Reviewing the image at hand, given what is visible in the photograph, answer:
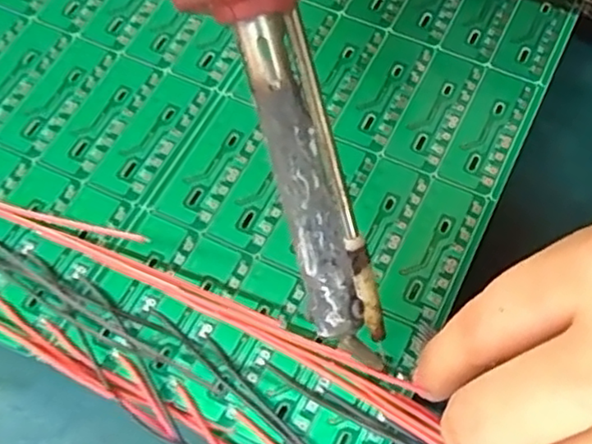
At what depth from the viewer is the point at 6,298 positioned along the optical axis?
0.23 meters

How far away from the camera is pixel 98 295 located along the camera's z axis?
22.3 cm

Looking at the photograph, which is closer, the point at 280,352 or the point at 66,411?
the point at 280,352

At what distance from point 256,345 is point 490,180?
3.55 inches

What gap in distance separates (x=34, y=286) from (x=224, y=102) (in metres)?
0.08

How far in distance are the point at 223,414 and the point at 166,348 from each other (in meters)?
0.03

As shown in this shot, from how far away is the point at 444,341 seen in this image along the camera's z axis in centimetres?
16.2

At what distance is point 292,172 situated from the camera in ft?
0.53

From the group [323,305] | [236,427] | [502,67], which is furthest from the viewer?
[502,67]

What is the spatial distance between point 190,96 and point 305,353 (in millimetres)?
104

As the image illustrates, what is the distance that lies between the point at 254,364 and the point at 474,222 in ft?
0.26

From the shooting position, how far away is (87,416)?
0.24 meters

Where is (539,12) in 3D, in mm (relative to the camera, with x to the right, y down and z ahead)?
(91, -79, 222)

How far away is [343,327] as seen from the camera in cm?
16.8

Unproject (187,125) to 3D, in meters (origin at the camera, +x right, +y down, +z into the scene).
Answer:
(-0.035, -0.035, 0.240)

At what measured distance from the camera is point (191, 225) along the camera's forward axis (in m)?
0.23

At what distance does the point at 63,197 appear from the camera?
0.784 feet

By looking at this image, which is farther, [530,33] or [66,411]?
[66,411]

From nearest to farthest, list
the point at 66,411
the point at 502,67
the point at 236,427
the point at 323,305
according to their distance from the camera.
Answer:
the point at 323,305
the point at 236,427
the point at 502,67
the point at 66,411

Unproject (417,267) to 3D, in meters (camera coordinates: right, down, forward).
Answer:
(0.039, 0.015, 0.202)

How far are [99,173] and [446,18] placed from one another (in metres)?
0.13

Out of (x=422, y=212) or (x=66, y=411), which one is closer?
(x=422, y=212)

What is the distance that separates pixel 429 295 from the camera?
198 millimetres
